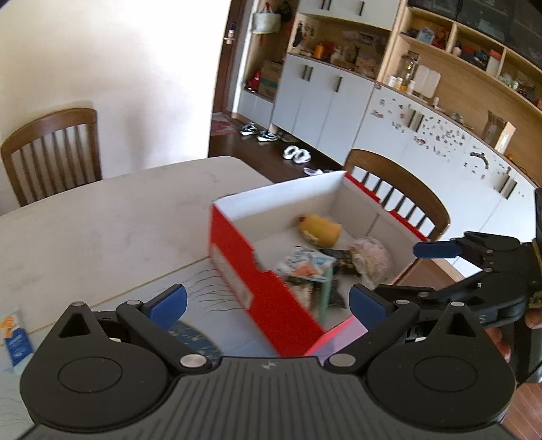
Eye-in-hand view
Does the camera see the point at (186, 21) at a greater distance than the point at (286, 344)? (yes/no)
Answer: yes
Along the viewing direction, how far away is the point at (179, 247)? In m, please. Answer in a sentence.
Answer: Along the camera's viewing axis, the point at (179, 247) is 0.385 metres out.
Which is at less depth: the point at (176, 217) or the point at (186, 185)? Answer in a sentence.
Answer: Comparing the point at (176, 217) and the point at (186, 185), the smaller distance from the camera belongs to the point at (176, 217).
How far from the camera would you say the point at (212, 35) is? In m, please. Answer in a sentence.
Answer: The z-distance from the camera to the point at (212, 35) is 0.908 metres.
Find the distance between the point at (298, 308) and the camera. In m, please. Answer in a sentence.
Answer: Seen from the camera, the point at (298, 308) lies at a depth of 0.228 metres.
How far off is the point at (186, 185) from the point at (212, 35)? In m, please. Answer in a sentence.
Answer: The Euclidean distance from the point at (212, 35) to the point at (186, 185) measures 0.896 metres.
